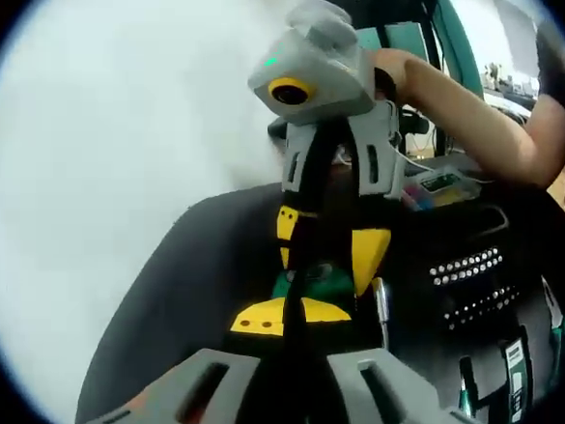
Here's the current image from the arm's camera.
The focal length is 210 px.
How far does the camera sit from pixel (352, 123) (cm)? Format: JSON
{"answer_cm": 13.1}

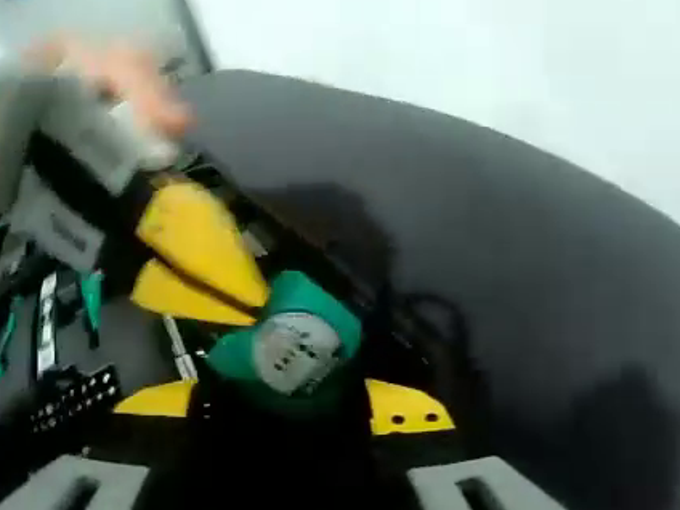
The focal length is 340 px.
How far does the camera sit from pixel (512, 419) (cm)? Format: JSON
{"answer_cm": 11.7}

